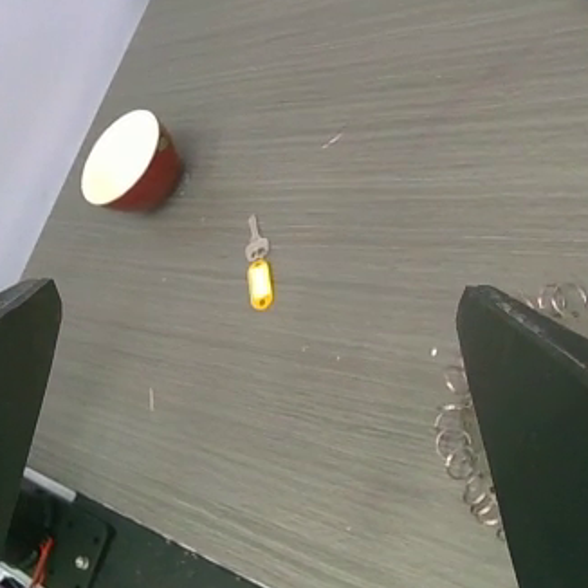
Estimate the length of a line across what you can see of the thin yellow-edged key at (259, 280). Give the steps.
True span: about 4.6 cm
Edge pixels: (257, 260), (263, 309)
Span in pixels = sqrt((263 - 257)^2 + (309 - 260)^2) = 49 px
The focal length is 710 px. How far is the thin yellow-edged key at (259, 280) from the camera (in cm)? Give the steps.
Distance from the camera = focal length * true span / span in pixels = 710 * 4.6 / 49 = 66.7 cm
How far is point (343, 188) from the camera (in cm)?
62.8
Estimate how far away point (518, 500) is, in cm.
11.3
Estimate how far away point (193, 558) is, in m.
0.541
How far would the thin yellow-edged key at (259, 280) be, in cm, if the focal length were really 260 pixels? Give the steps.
Distance from the camera = focal length * true span / span in pixels = 260 * 4.6 / 49 = 24.4 cm
